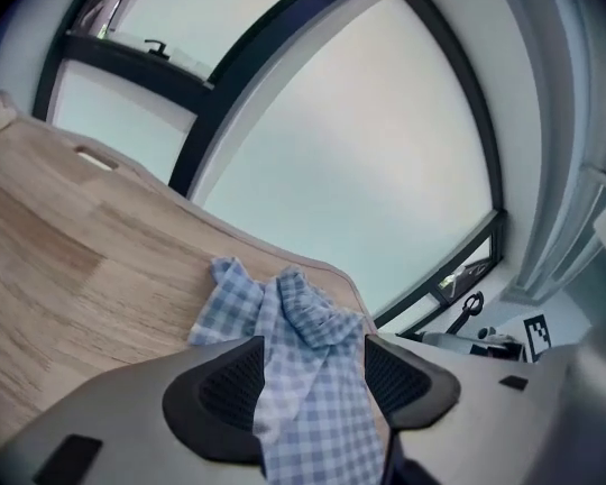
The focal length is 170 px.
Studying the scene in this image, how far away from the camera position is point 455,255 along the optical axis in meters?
1.074

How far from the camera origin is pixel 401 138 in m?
0.620

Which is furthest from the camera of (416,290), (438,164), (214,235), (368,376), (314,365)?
(416,290)

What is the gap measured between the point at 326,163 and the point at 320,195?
0.142 m

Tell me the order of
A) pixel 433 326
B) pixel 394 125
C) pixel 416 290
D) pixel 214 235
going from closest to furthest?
pixel 214 235 < pixel 394 125 < pixel 416 290 < pixel 433 326

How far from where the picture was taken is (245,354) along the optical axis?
0.208 feet

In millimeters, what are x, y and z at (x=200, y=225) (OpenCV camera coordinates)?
(-172, -31, 264)

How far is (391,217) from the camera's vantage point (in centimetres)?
85.3

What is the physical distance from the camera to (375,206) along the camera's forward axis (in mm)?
801

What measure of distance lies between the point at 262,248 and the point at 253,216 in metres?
0.453

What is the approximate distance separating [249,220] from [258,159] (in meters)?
0.265

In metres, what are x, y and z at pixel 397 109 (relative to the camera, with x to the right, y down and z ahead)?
(0.380, -0.562, 0.546)

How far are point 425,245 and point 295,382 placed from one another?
124.7 cm

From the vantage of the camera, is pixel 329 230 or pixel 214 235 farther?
pixel 329 230

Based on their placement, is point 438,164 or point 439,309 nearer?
point 438,164

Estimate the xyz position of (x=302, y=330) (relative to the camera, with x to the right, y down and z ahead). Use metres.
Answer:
(-0.002, 0.112, 0.199)

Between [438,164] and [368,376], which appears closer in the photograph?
[368,376]

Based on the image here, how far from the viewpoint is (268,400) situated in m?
0.123

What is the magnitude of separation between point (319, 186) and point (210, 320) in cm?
66.0

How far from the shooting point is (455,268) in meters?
1.105

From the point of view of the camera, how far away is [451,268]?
1.114 m

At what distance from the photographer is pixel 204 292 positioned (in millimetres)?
185

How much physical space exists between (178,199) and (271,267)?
0.695ft
